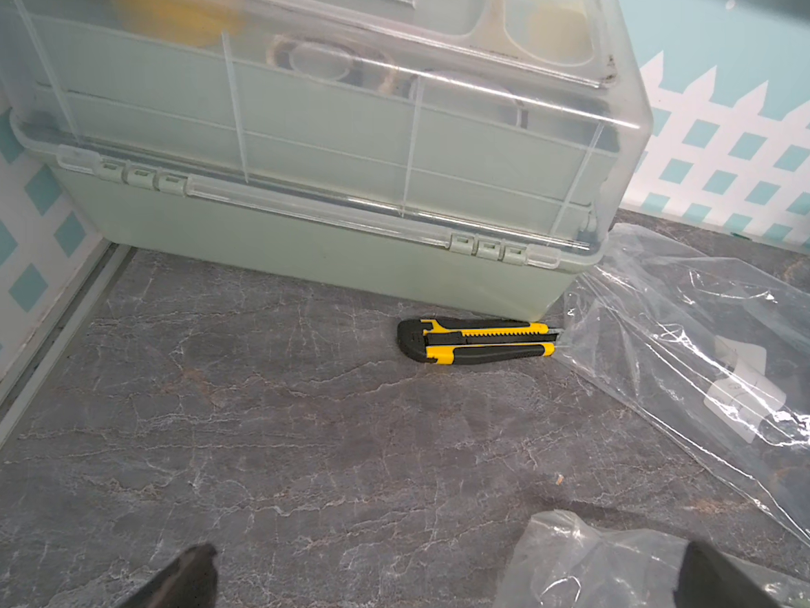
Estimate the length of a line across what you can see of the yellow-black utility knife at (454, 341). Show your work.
Physical span ≈ 14.8 cm
Opposite edges: (397, 341), (556, 341)
Span in the image = 556 - 397 = 159 px
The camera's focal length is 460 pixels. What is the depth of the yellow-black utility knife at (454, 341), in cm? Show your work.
Depth = focal length · physical span / span in the image = 460 · 14.8 / 159 = 42.8 cm
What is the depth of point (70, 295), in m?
0.393
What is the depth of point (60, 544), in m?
0.283
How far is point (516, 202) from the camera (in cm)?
31.7
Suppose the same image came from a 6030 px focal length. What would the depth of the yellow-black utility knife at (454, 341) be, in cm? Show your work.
Depth = focal length · physical span / span in the image = 6030 · 14.8 / 159 = 561.3 cm
